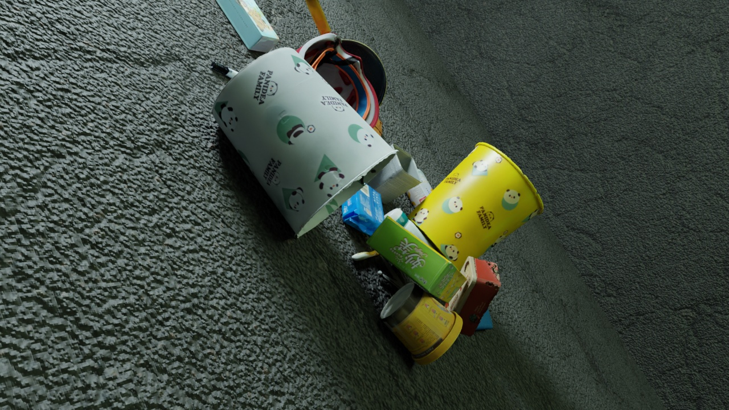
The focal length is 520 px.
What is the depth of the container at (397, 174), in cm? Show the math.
Opposite edges: (370, 185), (410, 154)
True span ~ 12.3 cm
Apparent span = sqrt((410 - 370)**2 + (185 - 154)**2) = 51 px
Distance from the camera = focal length * true span / apparent span = 520 * 12.3 / 51 = 125.4 cm
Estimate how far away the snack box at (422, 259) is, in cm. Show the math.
Opposite edges: (376, 229), (457, 291)
True span ~ 20.2 cm
Apparent span = sqrt((457 - 376)**2 + (291 - 229)**2) = 102 px
Distance from the camera = focal length * true span / apparent span = 520 * 20.2 / 102 = 103.0 cm
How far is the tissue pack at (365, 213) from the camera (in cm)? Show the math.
Opposite edges: (377, 191), (350, 226)
True span ~ 9.4 cm
Apparent span = sqrt((377 - 350)**2 + (226 - 191)**2) = 44 px
Distance from the camera = focal length * true span / apparent span = 520 * 9.4 / 44 = 111.1 cm
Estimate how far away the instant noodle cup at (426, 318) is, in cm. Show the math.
Opposite edges: (393, 294), (448, 349)
True span ~ 14.5 cm
Apparent span = sqrt((448 - 393)**2 + (349 - 294)**2) = 78 px
Distance from the camera = focal length * true span / apparent span = 520 * 14.5 / 78 = 96.7 cm
